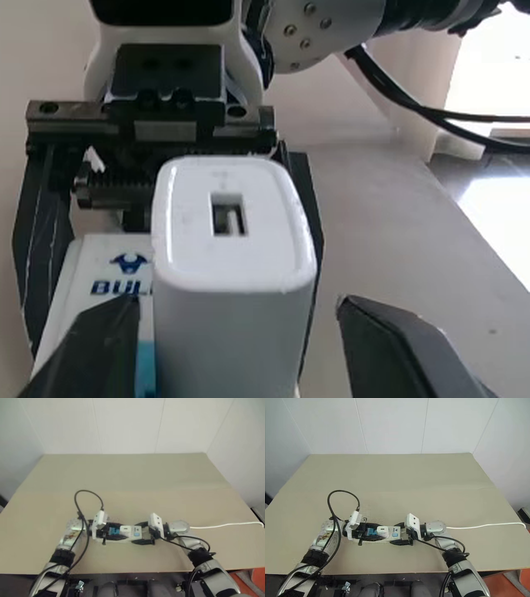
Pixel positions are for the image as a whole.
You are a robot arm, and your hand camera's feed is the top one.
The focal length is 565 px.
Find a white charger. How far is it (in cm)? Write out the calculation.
Position in the image: (231, 314)
Edges: (153, 323), (307, 323)
Size in the image = 307 - 153 = 154 px
Actual size ≈ 2.3 cm
Distance from the camera = focal length * actual size / size in the image = 565 * 2.3 / 154 = 8.4 cm
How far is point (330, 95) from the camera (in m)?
0.347
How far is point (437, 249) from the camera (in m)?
0.225
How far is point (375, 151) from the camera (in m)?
0.291
